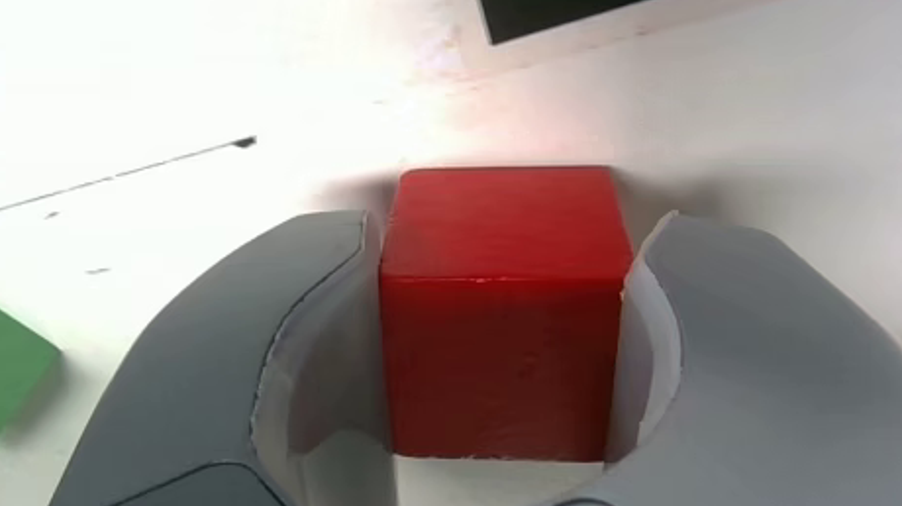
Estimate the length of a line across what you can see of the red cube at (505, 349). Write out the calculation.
Physical size ≈ 5.5 cm
Opposite edges: (505, 167), (505, 459)
Size in the image = 459 - 167 = 292 px
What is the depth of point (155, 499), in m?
0.07
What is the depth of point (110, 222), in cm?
17.2
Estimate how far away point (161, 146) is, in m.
0.16
